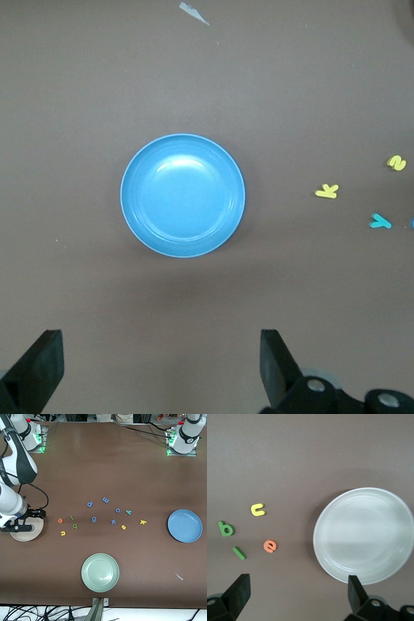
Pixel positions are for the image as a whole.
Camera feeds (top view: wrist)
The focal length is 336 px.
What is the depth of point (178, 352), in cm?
59.2
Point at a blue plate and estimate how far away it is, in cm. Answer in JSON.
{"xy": [183, 195], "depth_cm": 54.5}
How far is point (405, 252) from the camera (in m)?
0.554
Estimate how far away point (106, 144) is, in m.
0.546
